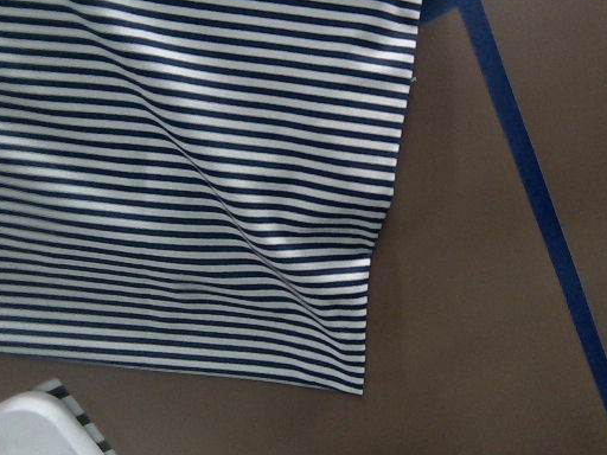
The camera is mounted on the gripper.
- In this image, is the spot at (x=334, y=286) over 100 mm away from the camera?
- yes
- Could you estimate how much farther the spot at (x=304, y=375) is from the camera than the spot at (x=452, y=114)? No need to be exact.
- 50 mm
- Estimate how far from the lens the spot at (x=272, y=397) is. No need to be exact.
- 317 mm
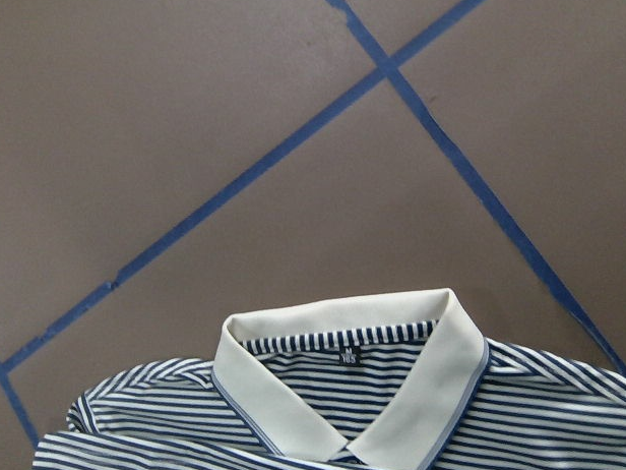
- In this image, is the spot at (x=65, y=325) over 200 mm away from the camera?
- yes
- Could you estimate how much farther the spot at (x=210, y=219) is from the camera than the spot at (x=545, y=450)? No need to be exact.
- 65 mm
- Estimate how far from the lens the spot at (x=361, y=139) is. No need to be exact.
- 333 mm
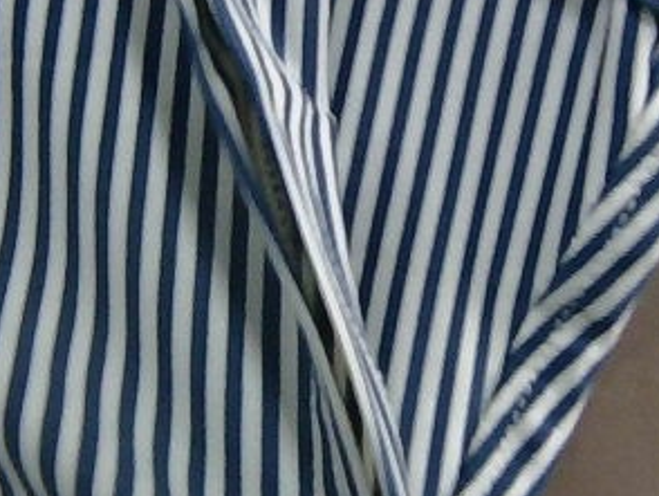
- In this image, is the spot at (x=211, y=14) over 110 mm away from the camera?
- yes
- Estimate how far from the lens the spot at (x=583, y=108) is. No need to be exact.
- 189 mm
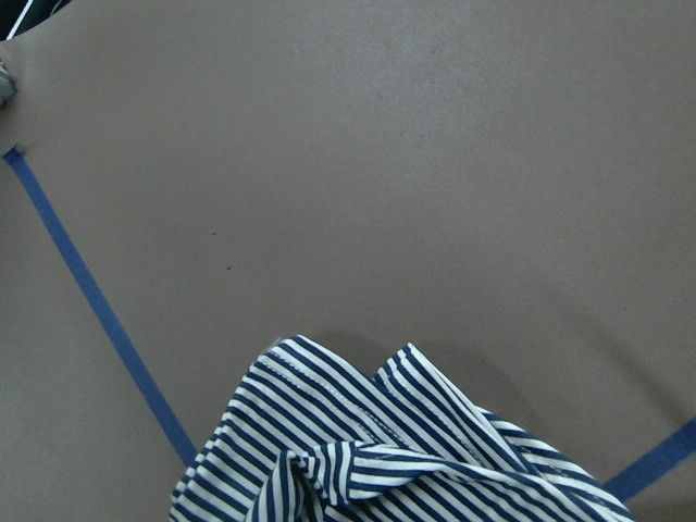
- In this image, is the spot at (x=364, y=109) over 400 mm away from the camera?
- no
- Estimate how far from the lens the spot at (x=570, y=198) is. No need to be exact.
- 225 mm
